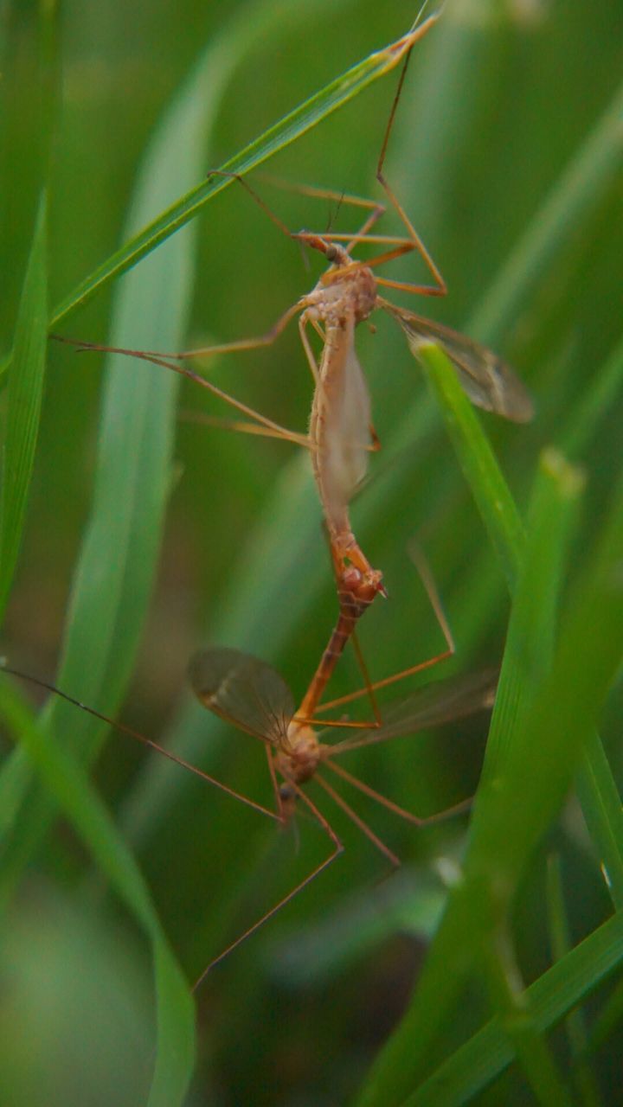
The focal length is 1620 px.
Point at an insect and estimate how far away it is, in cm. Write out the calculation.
Position in the image: (345, 375)
Edges: (311, 713), (417, 27)
Size in pixels = √((417 - 311)² + (713 - 27)²) = 694 px
Physical size ≈ 4.5 cm
Depth = focal length × physical size / size in pixels = 1620 × 4.5 / 694 = 10.5 cm
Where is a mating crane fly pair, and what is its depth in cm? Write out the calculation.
Position in the image: (340, 481)
Edges: (221, 959), (414, 28)
Size in pixels = √((414 - 221)² + (959 - 28)²) = 951 px
Physical size ≈ 6.1 cm
Depth = focal length × physical size / size in pixels = 1620 × 6.1 / 951 = 10.4 cm
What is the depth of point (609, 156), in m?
0.117
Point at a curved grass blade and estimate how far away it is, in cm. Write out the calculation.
Position in the image: (243, 158)
Edges: (50, 324), (429, 19)
Size in pixels = √((429 - 50)² + (324 - 19)²) = 486 px
Physical size ≈ 2.5 cm
Depth = focal length × physical size / size in pixels = 1620 × 2.5 / 486 = 8.3 cm
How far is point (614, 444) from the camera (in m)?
0.126
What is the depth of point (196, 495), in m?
0.136
